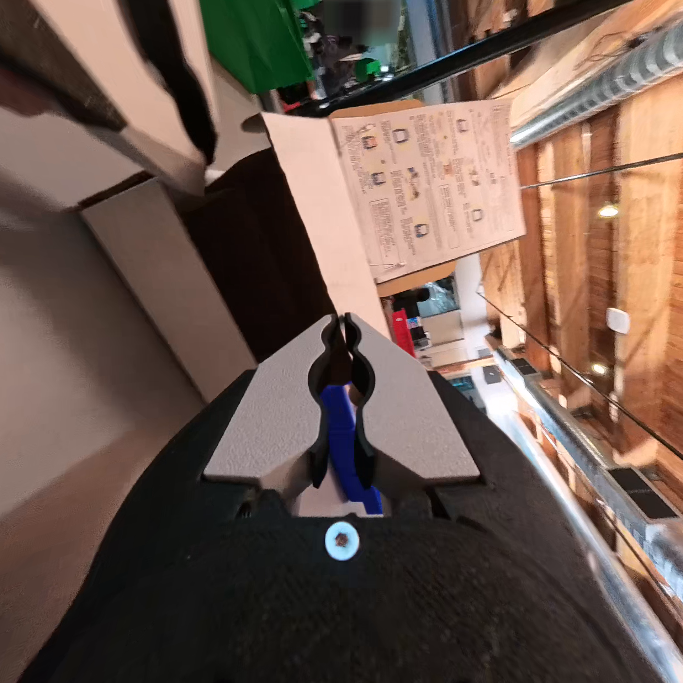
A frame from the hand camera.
Can you estimate how far point column 417, row 307 is from point column 365, row 115? Give it in m. No need to be exact. Answer in a sentence.
The estimated distance from point column 417, row 307 to point column 365, row 115 is 2.1 m.

depth from camera for point column 571, row 501
Give it in m. No need to be exact. Answer in a sentence.
Looking through the camera, point column 571, row 501 is about 4.9 m away.

what depth is point column 365, row 115 at
Give it in m. No need to be exact. Answer in a sentence.
The distance between the lens and point column 365, row 115 is 0.5 m.

Compute the depth of point column 561, row 246 in camera coordinates. Give it in m. No need to be exact. Answer in a sentence.
The picture puts point column 561, row 246 at a depth of 4.0 m.

Tell me: point column 423, row 443 or point column 417, row 307, which is nearer the camera? Answer in a sentence.
Of point column 423, row 443 and point column 417, row 307, nearest the camera position is point column 423, row 443.

